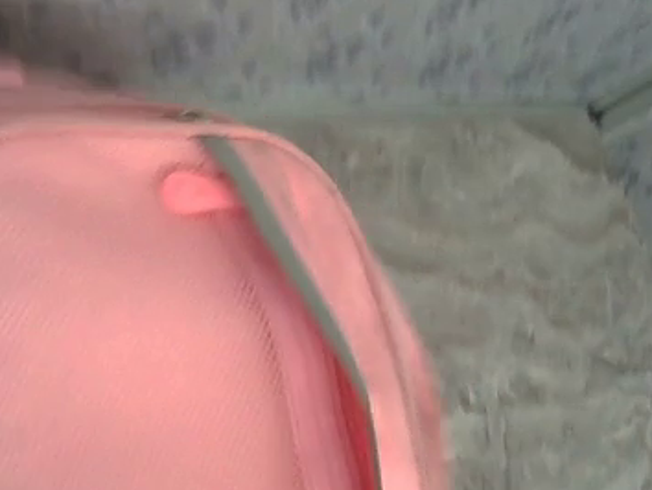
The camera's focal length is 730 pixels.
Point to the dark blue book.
I can't tell, because I don't see any dark blue book.
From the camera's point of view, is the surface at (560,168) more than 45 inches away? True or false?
False
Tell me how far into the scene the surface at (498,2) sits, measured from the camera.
20 inches
